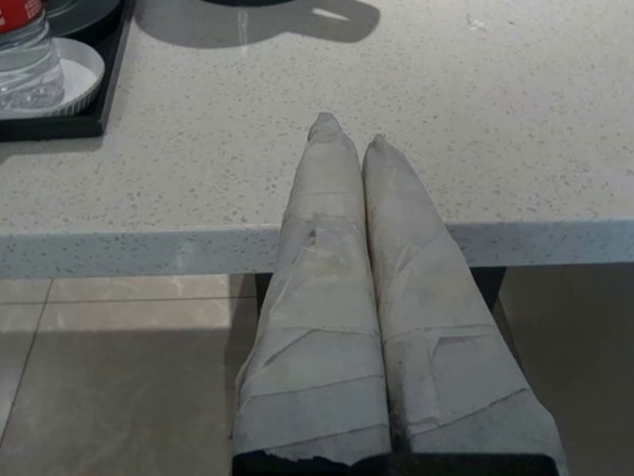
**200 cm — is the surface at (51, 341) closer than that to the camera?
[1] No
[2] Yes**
2

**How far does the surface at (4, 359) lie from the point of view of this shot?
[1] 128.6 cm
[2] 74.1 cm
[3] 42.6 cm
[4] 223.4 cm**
1

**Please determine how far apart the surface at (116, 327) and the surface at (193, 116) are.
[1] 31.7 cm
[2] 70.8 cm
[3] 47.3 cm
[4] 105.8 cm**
4

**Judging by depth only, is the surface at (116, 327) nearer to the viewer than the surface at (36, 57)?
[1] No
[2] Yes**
1

